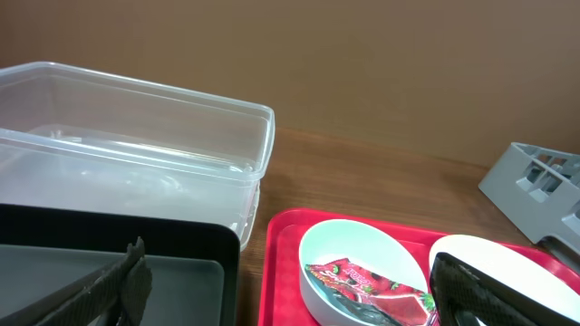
Q: Need to know: does aligning with the red strawberry snack wrapper require a leftward move of the jaws? (yes/no)
A: No
Q: What's the sideways correction so the jaws line up with the black tray at (59, 243)?
A: Left: 8.4 in
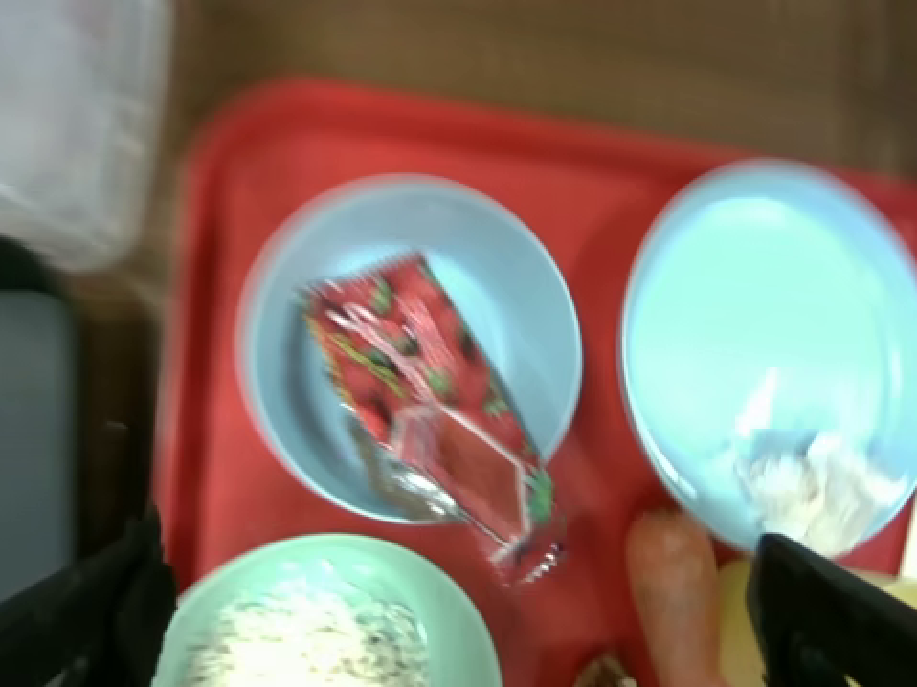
Q: Need to know: does aligning with the red strawberry snack wrapper require a leftward move of the jaws? (yes/no)
A: Yes
Q: What's the sideways correction so the jaws line up with the red tray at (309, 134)?
A: Left: 2.5 in
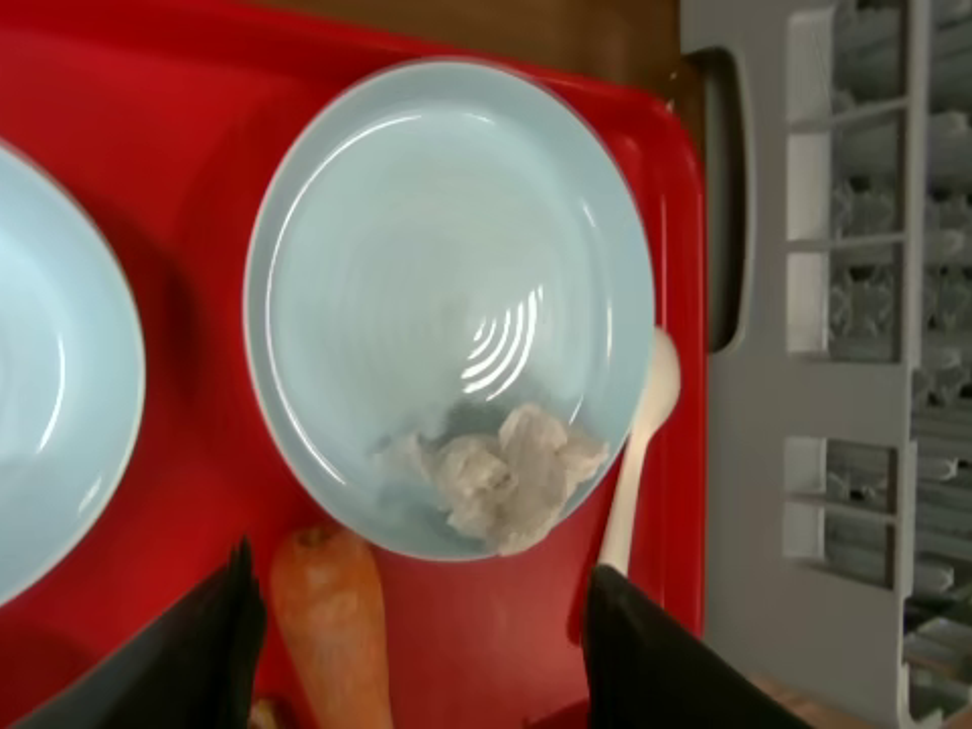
Q: Need to know: does aligning with the pale blue bowl at (450, 294) require a leftward move of the jaws? (yes/no)
A: No
Q: What's the sideways correction so the jaws line up with the carrot at (329, 606)?
A: Left: 1.1 in
